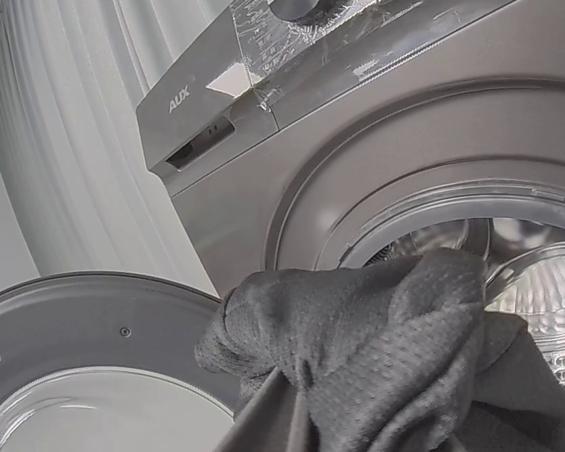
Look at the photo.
Q: Give me the direct distance from the spot at (110, 289) to the spot at (111, 181). (in metres)
A: 1.451 m
Q: Give me the direct distance from the spot at (284, 126) to the spot at (59, 312). (in metres)
A: 0.265 m
Q: Give me the direct distance from the spot at (429, 162) to the spot at (404, 184). (in metres)
A: 0.027 m
Q: For this image, determine the depth of the spot at (111, 181). (in metres)
A: 1.594 m
Q: Depth reading at the spot at (284, 126)? (in metres)
A: 0.274 m
Q: Can you tell if the spot at (429, 162) is closer to the camera than the spot at (110, 289)? Reply YES or NO.
A: YES
Q: Is the separation between the spot at (129, 304) and the camera under 0.23 m? Reply YES or NO.
A: NO
